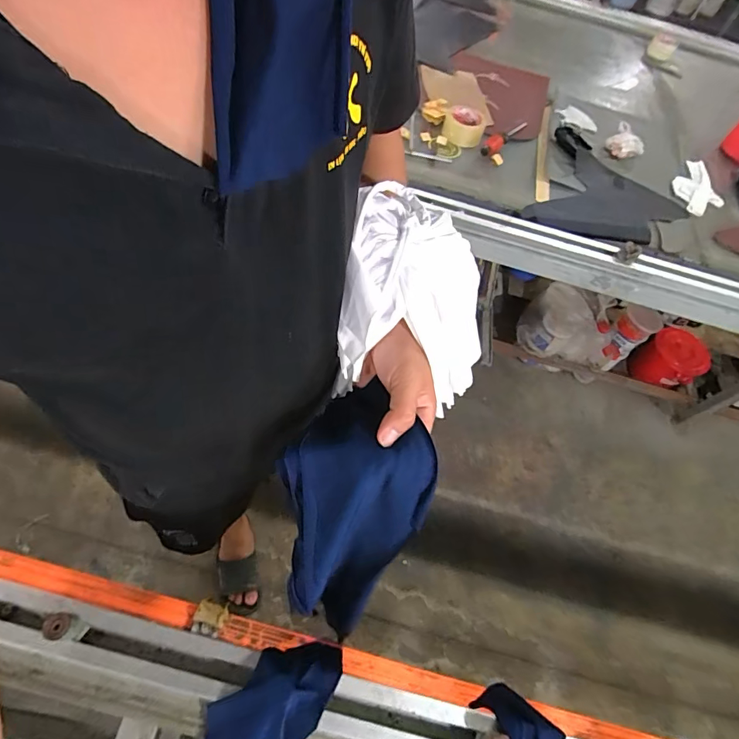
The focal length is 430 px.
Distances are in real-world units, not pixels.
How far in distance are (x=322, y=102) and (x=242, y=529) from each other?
47.25 inches

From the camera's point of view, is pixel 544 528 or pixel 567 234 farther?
pixel 544 528

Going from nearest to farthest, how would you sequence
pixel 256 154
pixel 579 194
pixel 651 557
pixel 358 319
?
pixel 256 154 < pixel 358 319 < pixel 579 194 < pixel 651 557

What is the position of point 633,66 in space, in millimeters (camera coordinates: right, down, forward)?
(910, -1045, 1485)

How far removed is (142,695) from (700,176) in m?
1.57

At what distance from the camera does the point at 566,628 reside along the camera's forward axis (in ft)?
4.26

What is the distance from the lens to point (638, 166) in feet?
3.84

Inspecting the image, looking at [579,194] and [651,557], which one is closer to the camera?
[579,194]

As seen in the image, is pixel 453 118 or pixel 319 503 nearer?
pixel 319 503

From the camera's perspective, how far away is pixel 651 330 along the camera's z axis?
5.106 ft

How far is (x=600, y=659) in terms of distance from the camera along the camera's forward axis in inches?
49.88

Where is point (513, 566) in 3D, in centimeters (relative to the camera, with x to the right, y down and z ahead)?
(45.9, 63.0, 138.1)

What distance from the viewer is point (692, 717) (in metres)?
1.24

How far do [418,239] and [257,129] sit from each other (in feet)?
0.61

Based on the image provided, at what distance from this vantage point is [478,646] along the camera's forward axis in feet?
4.09

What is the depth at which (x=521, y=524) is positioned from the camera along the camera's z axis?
4.776ft

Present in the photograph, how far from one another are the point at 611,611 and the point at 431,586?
558 mm

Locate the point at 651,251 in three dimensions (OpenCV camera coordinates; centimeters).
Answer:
(63.4, -26.6, 97.0)

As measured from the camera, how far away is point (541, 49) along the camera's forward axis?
1.49 m

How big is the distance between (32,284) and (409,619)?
52.25 inches

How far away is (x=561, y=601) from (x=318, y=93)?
1538 mm

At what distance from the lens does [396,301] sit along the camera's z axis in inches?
14.55

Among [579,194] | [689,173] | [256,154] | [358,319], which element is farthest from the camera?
[689,173]
